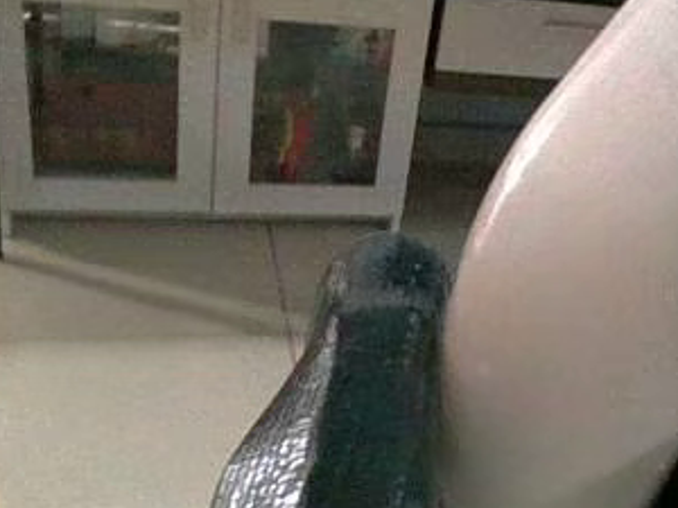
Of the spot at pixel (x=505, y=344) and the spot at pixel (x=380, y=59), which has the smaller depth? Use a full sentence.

For the spot at pixel (x=505, y=344) versus the spot at pixel (x=380, y=59), closer to the camera is the spot at pixel (x=505, y=344).

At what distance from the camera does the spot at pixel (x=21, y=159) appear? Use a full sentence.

The z-distance from the camera to the spot at pixel (x=21, y=159) is 1.34 m.

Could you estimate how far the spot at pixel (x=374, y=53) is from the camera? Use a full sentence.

The spot at pixel (x=374, y=53) sits 1.36 m from the camera.

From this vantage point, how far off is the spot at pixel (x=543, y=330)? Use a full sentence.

From where the picture was taken, the spot at pixel (x=543, y=330) is about 0.06 m away.

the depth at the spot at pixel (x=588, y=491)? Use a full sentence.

Relative to the camera, the spot at pixel (x=588, y=491) sits at a depth of 0.07 m.

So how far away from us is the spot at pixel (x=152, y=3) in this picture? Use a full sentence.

In this image, the depth of the spot at pixel (x=152, y=3) is roughly 1.27 m.

